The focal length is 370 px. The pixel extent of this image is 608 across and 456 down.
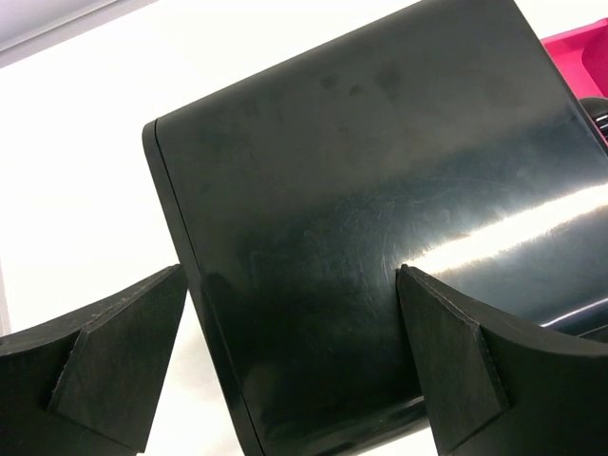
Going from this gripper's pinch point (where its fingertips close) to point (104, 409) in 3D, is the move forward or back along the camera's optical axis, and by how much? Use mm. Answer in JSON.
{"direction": "back", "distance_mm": 58}

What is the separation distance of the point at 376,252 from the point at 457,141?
0.200 feet

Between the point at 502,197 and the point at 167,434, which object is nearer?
the point at 502,197

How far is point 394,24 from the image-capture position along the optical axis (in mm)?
182

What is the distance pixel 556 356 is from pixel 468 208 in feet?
0.355

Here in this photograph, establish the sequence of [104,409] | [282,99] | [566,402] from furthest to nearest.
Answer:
[282,99] > [104,409] > [566,402]

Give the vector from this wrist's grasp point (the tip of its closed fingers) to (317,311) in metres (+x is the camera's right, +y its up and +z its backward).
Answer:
(0.011, -0.017, -0.009)

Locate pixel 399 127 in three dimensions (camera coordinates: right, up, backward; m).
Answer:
(0.042, 0.046, -0.168)

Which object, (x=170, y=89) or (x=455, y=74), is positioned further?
(x=170, y=89)

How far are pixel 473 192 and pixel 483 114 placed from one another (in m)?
0.036

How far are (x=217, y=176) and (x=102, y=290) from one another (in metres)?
0.264

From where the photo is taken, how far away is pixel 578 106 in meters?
0.160

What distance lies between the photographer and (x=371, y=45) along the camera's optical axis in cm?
18.0

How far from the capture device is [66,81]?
0.421 metres

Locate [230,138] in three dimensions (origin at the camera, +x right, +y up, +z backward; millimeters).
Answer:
(-37, 43, -179)

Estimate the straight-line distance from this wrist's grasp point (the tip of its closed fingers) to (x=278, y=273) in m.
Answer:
0.015

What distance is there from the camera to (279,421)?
153 millimetres

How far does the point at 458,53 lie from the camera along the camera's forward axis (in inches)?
6.75

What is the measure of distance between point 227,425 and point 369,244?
255 millimetres

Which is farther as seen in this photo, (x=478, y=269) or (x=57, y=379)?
(x=478, y=269)

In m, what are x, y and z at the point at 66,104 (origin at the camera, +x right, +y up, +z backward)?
(-0.271, 0.139, -0.414)

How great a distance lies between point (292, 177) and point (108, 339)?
0.337ft

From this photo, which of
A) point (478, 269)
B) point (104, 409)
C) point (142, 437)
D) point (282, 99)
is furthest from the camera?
point (282, 99)

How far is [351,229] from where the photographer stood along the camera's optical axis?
163mm

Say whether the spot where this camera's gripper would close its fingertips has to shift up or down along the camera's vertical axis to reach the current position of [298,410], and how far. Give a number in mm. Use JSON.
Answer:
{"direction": "down", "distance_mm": 57}

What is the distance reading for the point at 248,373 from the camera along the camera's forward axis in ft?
0.518

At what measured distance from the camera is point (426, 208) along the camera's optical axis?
160 millimetres
